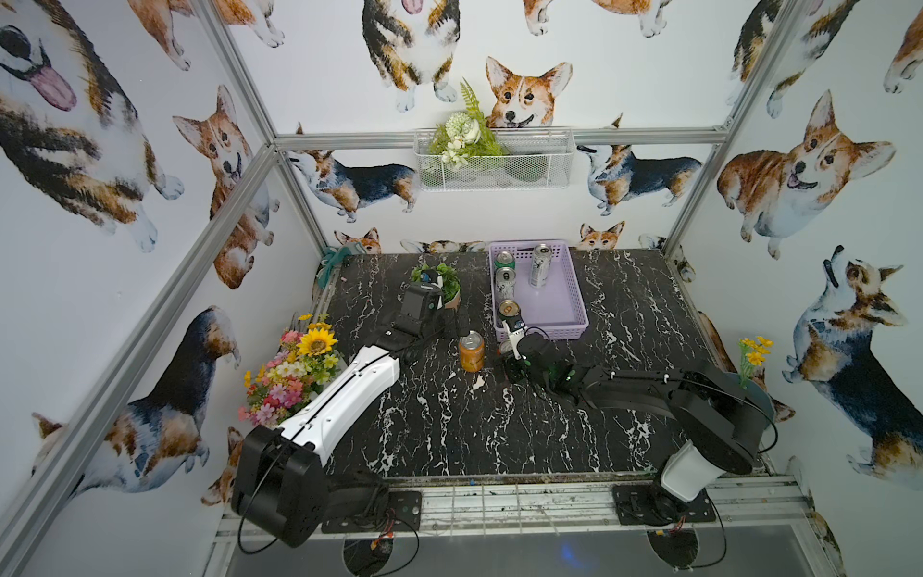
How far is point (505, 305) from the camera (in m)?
0.96
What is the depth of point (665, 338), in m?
1.03
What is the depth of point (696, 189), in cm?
107.7
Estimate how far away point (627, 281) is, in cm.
116.9
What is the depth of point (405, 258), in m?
1.24
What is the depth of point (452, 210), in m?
1.14
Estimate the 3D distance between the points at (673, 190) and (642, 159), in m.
0.17
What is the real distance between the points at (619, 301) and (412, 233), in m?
0.71
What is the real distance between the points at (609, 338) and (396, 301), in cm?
64.4
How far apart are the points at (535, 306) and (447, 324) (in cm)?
45.0
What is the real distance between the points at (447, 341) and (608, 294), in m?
0.53
